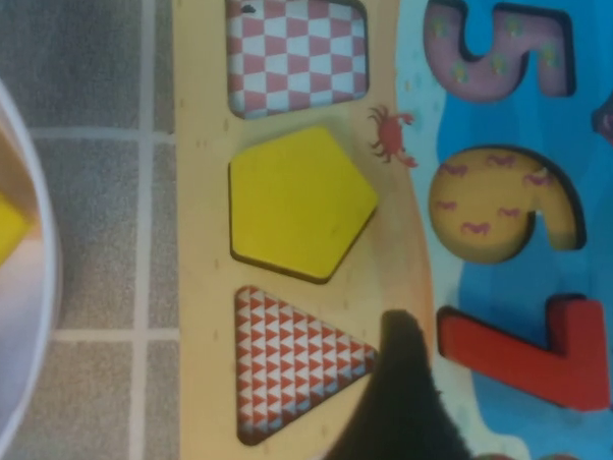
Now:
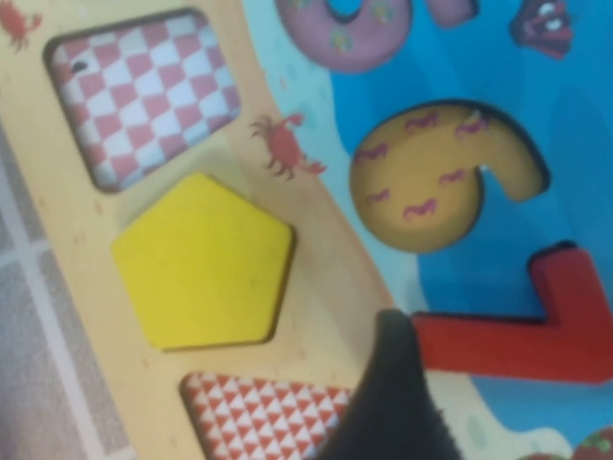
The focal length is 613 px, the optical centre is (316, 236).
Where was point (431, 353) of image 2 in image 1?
[449, 342]
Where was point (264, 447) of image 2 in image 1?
[282, 370]
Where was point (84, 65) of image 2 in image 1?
[252, 10]
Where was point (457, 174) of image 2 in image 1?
[514, 211]
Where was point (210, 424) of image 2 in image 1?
[245, 336]
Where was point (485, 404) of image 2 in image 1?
[475, 399]
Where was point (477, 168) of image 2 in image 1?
[531, 212]
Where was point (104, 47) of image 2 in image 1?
[273, 2]
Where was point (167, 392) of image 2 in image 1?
[225, 294]
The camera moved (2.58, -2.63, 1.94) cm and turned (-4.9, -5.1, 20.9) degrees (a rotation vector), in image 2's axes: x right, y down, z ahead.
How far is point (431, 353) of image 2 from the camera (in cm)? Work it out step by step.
Same point in image 1: (449, 342)
Lens distortion: small
Without the rotation = (449, 342) rotated by (4.9, 5.1, -20.9) degrees = (525, 227)
Parallax in y = 227 - 353 = -126 px
Pixels from centre = 227 - 236 = -9 px
Depth = (focal length * move down - pixels from centre * move ahead) / parallax = (613 * (-2.63) - (-9) * 1.94) / (-126) = (-1612.19 - (-17.46)) / (-126) = -1594.73 / (-126) = 12.7 cm
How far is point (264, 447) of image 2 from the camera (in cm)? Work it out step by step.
Same point in image 1: (282, 370)
Lens distortion: small
Without the rotation = (282, 370) rotated by (4.9, 5.1, -20.9) degrees = (376, 311)
Parallax in y = 311 - 447 = -136 px
Pixels from centre = 311 - 236 = 75 px
Depth = (focal length * move down - pixels from centre * move ahead) / parallax = (613 * (-2.63) - 75 * 1.94) / (-136) = (-1612.19 - 145.5) / (-136) = -1757.69 / (-136) = 12.9 cm
